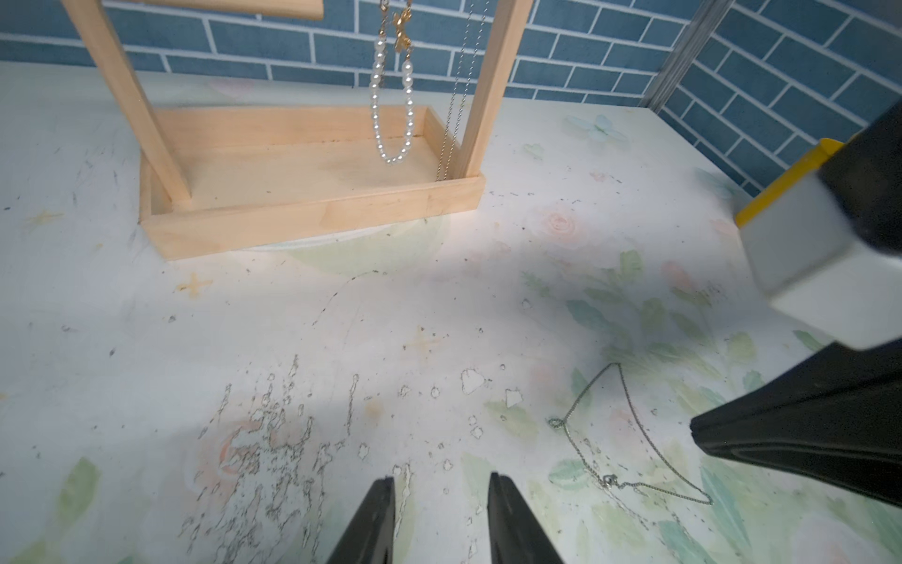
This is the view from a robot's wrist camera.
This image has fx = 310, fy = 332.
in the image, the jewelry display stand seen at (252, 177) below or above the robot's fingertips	above
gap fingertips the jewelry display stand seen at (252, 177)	13 inches
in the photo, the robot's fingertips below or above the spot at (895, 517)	above
